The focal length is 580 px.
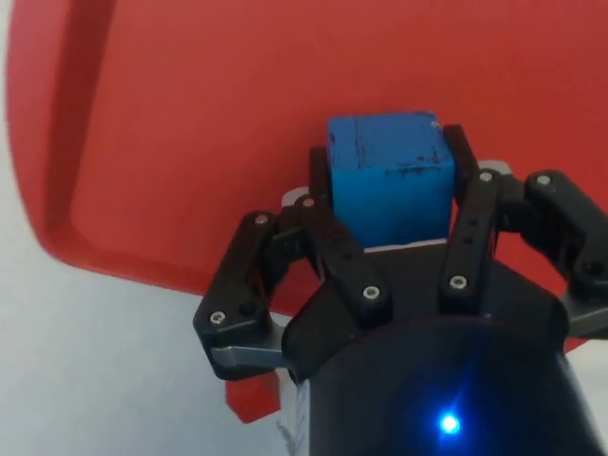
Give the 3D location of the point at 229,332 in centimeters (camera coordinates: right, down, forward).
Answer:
(-2.0, 2.5, 15.3)

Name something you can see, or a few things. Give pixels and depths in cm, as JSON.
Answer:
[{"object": "tray", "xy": [191, 114], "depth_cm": 29.9}, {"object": "large blue block", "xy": [387, 178], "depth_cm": 20.1}]

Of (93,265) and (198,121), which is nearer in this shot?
(198,121)

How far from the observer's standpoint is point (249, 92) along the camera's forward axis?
296 mm

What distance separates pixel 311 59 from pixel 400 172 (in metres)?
0.117

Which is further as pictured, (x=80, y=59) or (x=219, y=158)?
(x=219, y=158)

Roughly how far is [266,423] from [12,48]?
0.987 ft

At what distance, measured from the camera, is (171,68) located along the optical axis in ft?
0.940

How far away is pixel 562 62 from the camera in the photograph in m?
0.306

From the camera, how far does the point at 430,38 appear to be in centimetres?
29.2

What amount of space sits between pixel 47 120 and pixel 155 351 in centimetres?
17.5

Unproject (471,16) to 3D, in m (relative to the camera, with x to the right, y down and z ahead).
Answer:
(0.082, -0.110, 0.289)

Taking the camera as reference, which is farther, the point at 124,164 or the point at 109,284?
the point at 109,284

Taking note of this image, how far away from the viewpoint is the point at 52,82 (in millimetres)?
260

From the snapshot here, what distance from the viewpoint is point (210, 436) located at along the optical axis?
43.4cm

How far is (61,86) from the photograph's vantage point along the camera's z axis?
0.872 feet

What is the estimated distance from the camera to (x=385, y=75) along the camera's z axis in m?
0.299

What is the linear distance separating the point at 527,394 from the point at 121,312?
11.88 inches
